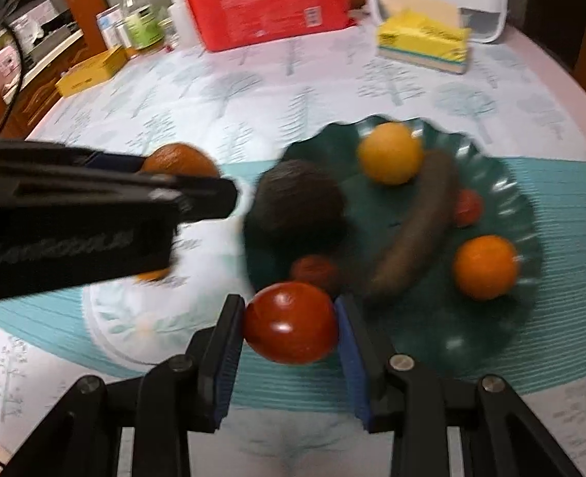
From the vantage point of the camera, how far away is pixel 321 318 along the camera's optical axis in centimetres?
11.2

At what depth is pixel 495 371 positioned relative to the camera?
17.2 centimetres

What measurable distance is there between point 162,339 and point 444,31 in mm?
501

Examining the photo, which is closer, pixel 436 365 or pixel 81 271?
pixel 81 271

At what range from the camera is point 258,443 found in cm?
17.6

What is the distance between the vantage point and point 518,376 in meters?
0.165

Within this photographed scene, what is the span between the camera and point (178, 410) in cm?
6.5

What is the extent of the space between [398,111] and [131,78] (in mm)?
535

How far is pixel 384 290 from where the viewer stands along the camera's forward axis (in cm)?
19.4

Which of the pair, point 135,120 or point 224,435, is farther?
point 135,120

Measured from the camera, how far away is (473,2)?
0.341m

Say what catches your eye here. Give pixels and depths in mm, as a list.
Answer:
- red tomato [289,322]: 108 mm
- small reddish fruit [315,271]: 204 mm

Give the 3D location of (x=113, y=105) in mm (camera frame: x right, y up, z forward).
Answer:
(-331, 241, 474)

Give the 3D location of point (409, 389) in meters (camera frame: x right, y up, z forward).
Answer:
(0.029, -0.038, 0.069)

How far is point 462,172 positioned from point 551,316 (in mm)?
151

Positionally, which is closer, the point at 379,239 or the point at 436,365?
the point at 436,365

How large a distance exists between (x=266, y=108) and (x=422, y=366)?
0.359m

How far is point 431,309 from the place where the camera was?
0.657 ft
